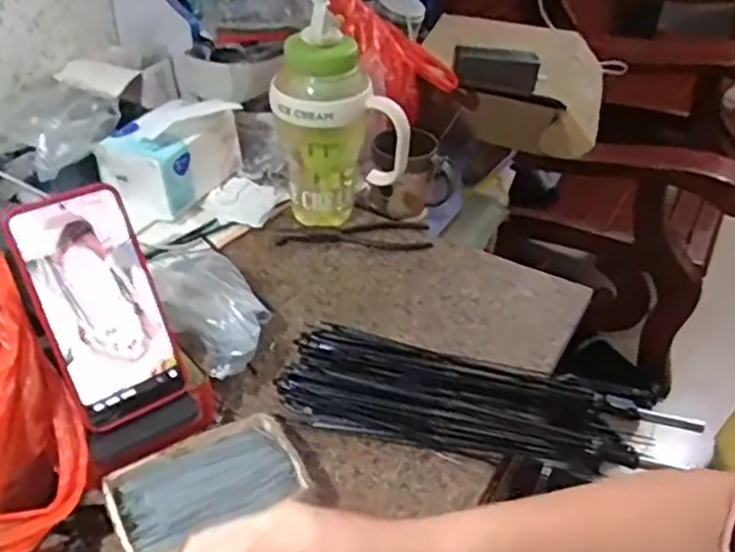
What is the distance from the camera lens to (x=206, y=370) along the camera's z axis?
0.561m

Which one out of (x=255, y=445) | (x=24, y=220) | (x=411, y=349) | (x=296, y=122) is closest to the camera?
(x=24, y=220)

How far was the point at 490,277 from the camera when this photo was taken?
2.471ft

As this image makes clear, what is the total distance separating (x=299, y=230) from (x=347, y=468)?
0.333 meters

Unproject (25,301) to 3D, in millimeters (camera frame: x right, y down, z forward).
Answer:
(-234, 18, 472)

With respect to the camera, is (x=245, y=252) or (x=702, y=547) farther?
(x=245, y=252)

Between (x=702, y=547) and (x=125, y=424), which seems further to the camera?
(x=125, y=424)

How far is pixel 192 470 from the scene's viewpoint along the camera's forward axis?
504mm

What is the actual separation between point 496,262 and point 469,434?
25.4 cm

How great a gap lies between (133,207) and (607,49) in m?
1.685

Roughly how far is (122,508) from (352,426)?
0.189m

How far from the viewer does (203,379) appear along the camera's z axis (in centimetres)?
55.8

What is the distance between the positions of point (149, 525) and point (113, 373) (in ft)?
0.355

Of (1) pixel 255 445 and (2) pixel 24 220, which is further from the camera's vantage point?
(1) pixel 255 445

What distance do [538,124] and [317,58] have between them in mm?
493

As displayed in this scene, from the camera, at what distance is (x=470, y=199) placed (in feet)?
3.873

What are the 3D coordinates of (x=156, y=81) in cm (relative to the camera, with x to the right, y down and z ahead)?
(-26.5, -24.6, 86.9)

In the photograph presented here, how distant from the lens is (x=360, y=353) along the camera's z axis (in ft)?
2.015

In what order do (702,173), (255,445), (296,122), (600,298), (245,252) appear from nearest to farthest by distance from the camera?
1. (255,445)
2. (296,122)
3. (245,252)
4. (702,173)
5. (600,298)

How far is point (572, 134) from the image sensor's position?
41.85 inches

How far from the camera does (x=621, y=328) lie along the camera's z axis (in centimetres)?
169.6

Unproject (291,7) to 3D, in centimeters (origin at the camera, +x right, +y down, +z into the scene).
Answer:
(-9.9, -35.2, 90.4)

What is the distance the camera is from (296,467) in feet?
1.654
